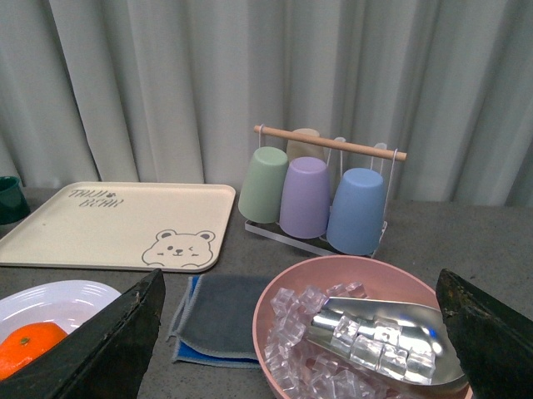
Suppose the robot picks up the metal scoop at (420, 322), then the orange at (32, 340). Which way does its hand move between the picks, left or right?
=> left
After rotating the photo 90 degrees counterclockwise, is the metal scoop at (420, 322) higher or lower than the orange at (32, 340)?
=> higher
